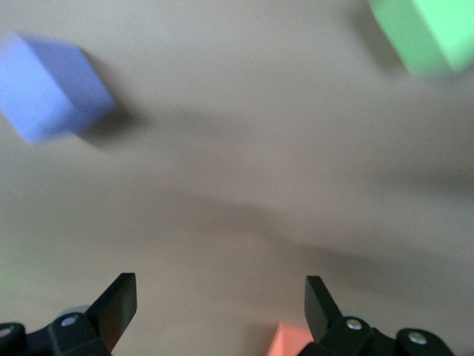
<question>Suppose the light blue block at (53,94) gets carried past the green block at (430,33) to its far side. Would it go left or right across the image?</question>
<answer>right</answer>
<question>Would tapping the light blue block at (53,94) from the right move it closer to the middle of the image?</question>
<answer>no</answer>
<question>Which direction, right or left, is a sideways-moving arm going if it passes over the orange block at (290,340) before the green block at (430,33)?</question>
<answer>right</answer>
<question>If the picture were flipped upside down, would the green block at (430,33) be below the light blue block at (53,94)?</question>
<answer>yes</answer>
